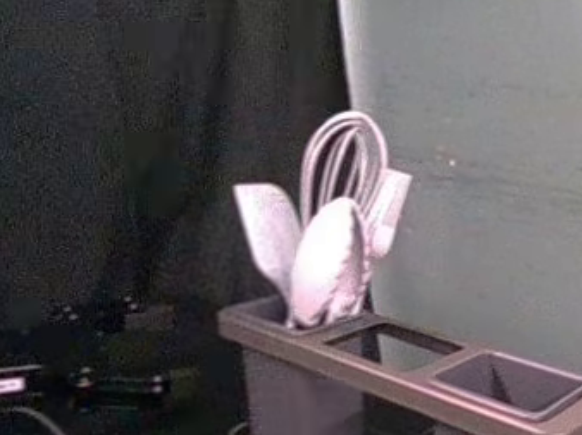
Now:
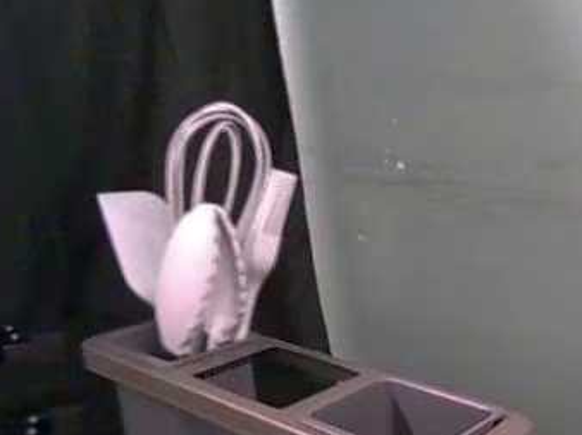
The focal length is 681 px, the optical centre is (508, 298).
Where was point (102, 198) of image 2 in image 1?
[238, 189]
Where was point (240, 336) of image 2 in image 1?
[354, 311]
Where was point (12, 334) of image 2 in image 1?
[131, 304]
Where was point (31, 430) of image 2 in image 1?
[157, 388]
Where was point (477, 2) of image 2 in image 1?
[534, 13]
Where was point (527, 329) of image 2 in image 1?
[567, 322]
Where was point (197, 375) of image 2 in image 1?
[327, 342]
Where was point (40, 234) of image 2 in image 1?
[119, 216]
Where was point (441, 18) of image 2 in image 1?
[498, 26]
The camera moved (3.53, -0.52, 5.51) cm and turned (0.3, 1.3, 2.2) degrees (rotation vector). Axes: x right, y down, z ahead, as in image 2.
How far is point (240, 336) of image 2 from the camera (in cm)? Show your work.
Match in image 1: (354, 311)
Lens distortion: small
Corrected for the turn = (354, 311) rotated by (-0.3, -1.3, -2.2) degrees = (338, 321)
Disparity in x = 338 - 240 = 98 px
Pixels from centre = 338 - 508 = -170 px
Depth = (focal length * move right - pixels from centre * move ahead) / disparity = (681 * 3.53 - (-170) * 5.51) / 98 = (2403.93 - (-936.7)) / 98 = 3340.63 / 98 = 34.1 cm
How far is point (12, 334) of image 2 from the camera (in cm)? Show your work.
Match in image 1: (131, 304)
Lens distortion: too large to triangulate
Estimated depth ~ 45.1 cm
